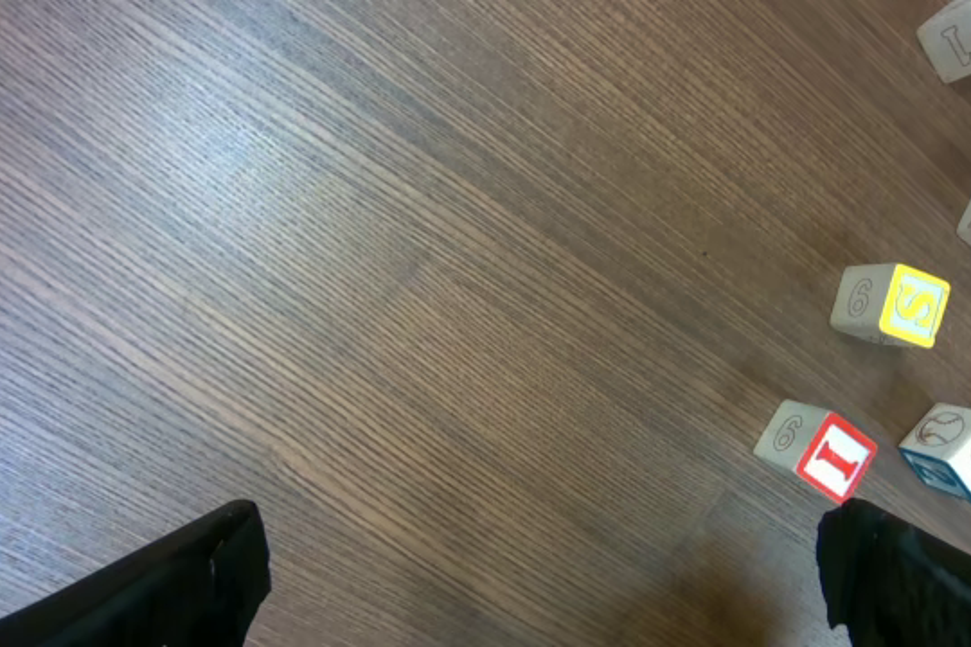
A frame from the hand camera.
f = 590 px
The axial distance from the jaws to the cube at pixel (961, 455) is 131 millimetres.
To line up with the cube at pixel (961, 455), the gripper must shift right.
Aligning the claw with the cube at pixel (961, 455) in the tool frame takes 178 millimetres right and 90 millimetres down.
